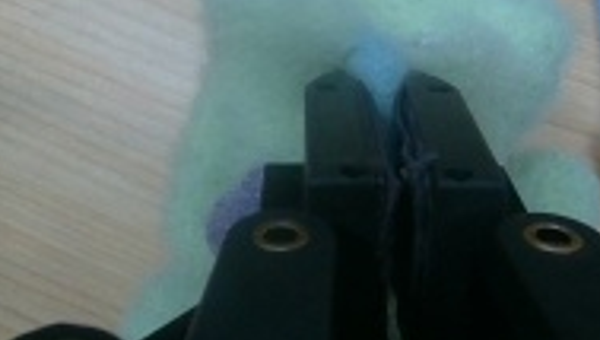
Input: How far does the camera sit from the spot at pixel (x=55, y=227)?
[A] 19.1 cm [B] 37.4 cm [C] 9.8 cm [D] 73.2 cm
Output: A
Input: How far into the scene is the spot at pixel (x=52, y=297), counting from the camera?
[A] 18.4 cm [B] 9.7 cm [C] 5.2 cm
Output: A
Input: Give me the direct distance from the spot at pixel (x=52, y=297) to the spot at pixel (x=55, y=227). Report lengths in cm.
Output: 1.9 cm
